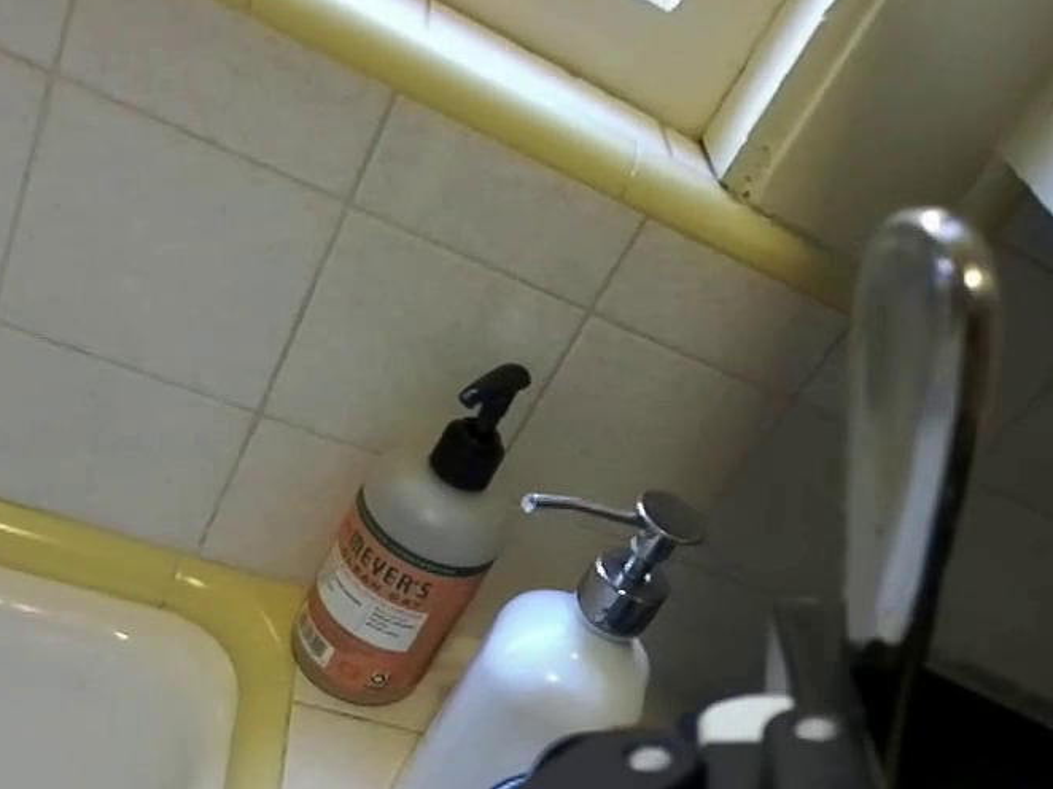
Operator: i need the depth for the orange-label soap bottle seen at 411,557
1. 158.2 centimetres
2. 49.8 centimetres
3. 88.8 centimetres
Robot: 2
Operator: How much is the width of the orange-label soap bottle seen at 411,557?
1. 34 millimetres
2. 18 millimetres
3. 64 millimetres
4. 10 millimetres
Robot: 3
